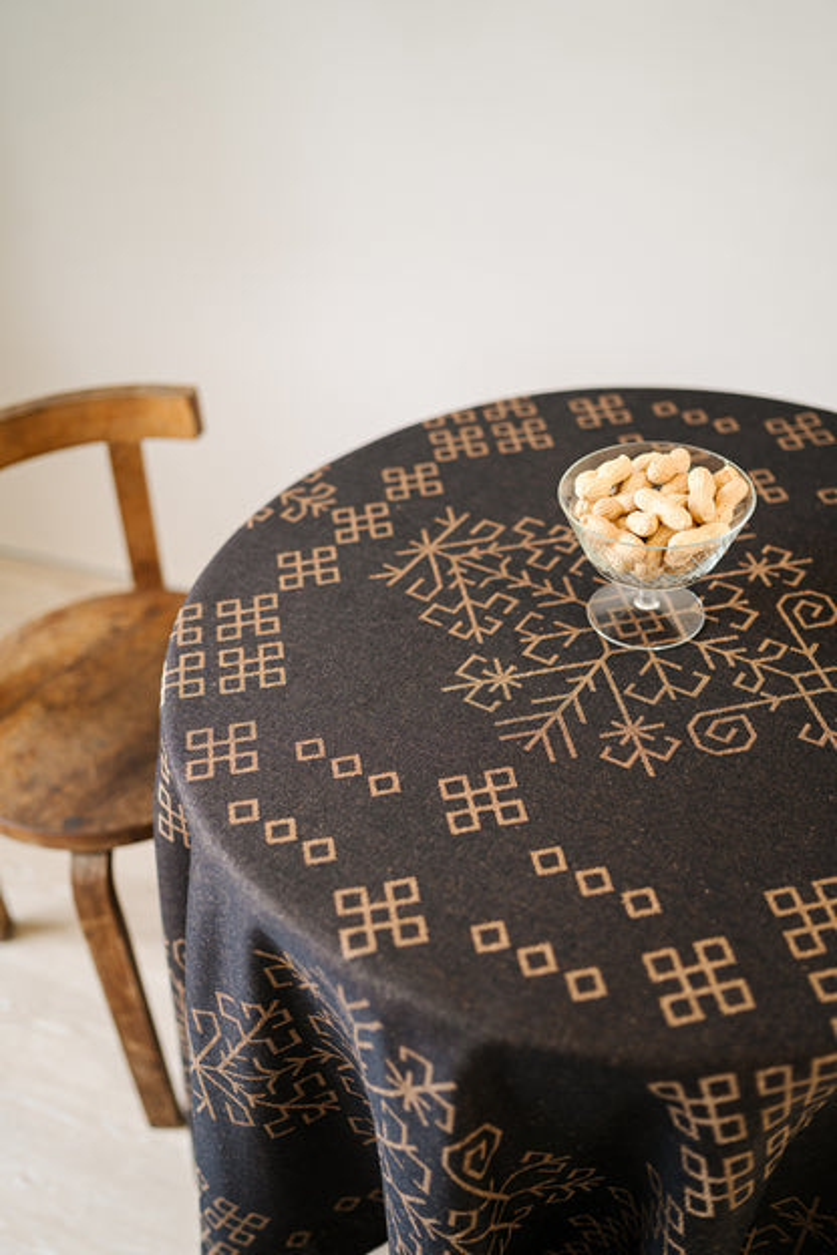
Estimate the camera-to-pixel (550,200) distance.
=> 135.9 cm
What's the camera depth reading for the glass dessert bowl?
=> 88.7 cm
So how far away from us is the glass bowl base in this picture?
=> 94.9 cm
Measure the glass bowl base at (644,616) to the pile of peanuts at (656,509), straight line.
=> 8.5 cm
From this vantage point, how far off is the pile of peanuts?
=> 88.8 cm
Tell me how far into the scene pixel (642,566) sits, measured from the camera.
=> 88.2 cm
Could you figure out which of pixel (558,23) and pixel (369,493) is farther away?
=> pixel (558,23)
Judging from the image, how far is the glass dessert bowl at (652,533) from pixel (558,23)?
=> 56.7 cm
